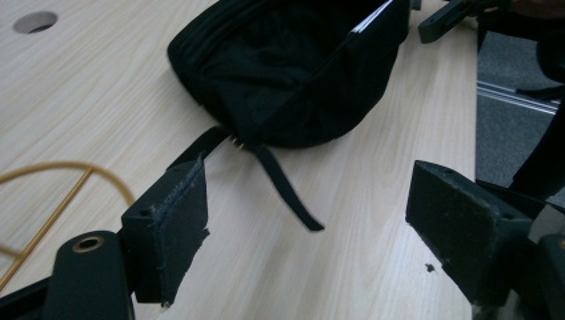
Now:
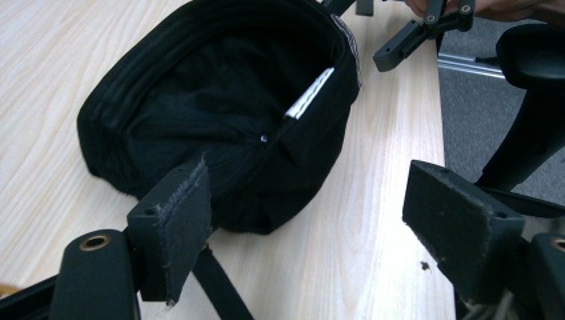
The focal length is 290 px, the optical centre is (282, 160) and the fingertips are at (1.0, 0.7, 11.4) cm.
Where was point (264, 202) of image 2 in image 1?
[319, 108]
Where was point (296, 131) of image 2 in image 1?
[355, 46]
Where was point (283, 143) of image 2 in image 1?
[347, 48]
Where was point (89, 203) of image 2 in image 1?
[167, 116]
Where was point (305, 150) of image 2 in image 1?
[360, 66]
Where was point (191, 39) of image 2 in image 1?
[264, 2]
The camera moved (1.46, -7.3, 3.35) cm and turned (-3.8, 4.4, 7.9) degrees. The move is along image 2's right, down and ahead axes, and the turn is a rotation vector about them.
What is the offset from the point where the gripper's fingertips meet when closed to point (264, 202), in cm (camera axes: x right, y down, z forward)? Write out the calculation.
In image 1: (319, 108)
Lens distortion: small
Corrected for the turn = (319, 108) rotated by (3.8, -4.4, -7.9) degrees = (288, 85)
Disparity in y = 85 - 202 = -117 px
Pixels from centre = 85 - 160 = -75 px
Depth = (focal length × move down - pixels from centre × move ahead) / disparity = (290 × (-7.3) - (-75) × 3.35) / (-117) = (-2117 - (-251.25)) / (-117) = -1865.75 / (-117) = 15.9 cm
Right of the camera = (x - centre x) × depth / focal length = (264 - 282) × 15.9 / 290 = -1.0 cm
Down from the camera = (y - centre y) × depth / focal length = (202 - 160) × 15.9 / 290 = 2.3 cm
From the fingertips = (right, down, depth) - fingertips = (-1.0, 2.3, 15.9) - (1.0, 0.7, 11.4) = (-2.0, 1.6, 4.5) cm
Between the fingers? no
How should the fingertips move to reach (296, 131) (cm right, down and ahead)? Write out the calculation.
In image 1: (355, 46)
Lens distortion: small
Corrected for the turn = (355, 46) rotated by (3.8, -4.4, -7.9) degrees = (316, 17)
Disparity in y = 17 - 131 = -114 px
Pixels from centre = 17 - 160 = -143 px
Depth = (focal length × move down - pixels from centre × move ahead) / disparity = (290 × (-7.3) - (-143) × 3.35) / (-114) = (-2117 - (-479.05)) / (-114) = -1637.95 / (-114) = 14.4 cm
Right of the camera = (x - centre x) × depth / focal length = (296 - 282) × 14.4 / 290 = 0.7 cm
Down from the camera = (y - centre y) × depth / focal length = (131 - 160) × 14.4 / 290 = -1.4 cm
From the fingertips = (right, down, depth) - fingertips = (0.7, -1.4, 14.4) - (1.0, 0.7, 11.4) = (-0.3, -2.1, 3.0) cm
Between the fingers? no
